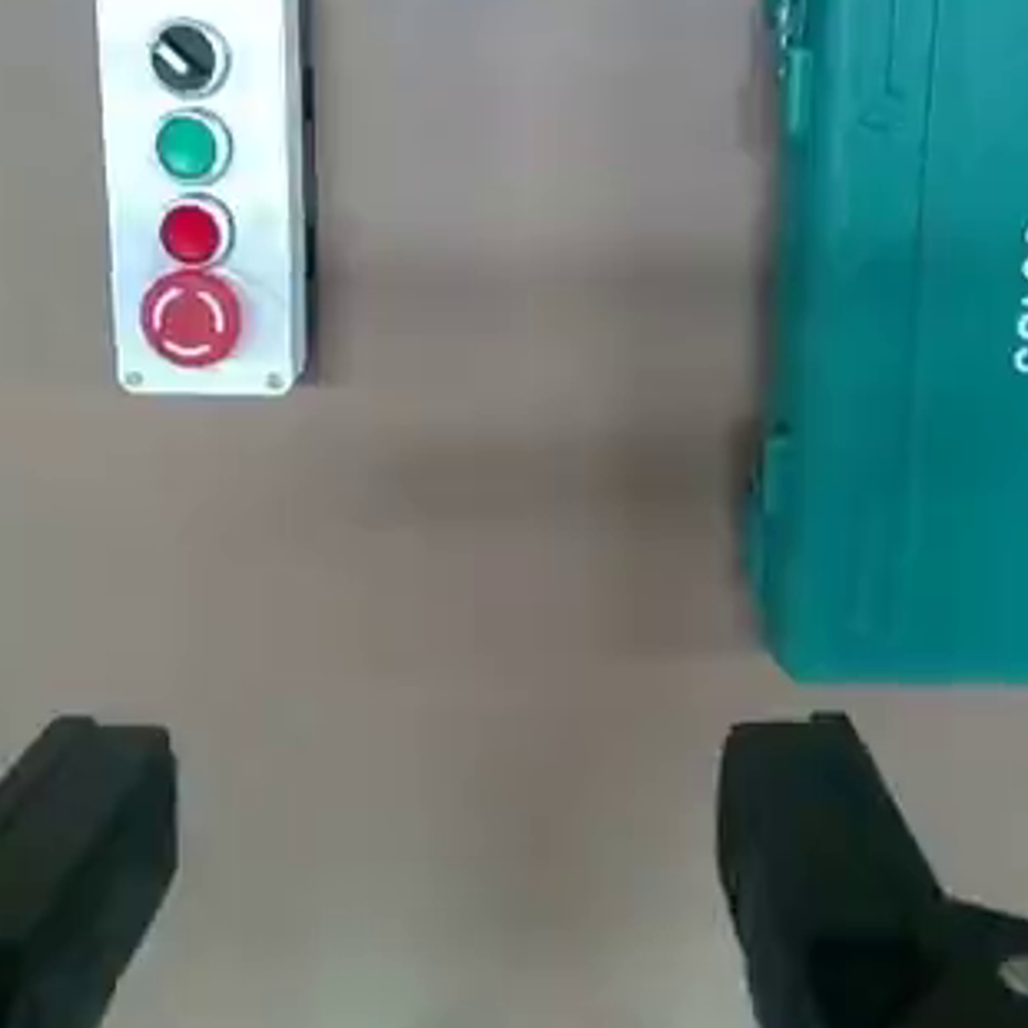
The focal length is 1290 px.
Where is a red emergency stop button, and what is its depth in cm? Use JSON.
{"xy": [190, 310], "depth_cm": 49.4}
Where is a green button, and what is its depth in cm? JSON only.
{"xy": [190, 140], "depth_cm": 48.9}
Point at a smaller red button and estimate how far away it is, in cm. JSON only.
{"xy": [190, 233], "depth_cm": 49.6}
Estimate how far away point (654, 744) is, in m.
0.63
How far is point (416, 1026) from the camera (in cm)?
67.3
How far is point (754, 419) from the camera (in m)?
0.59
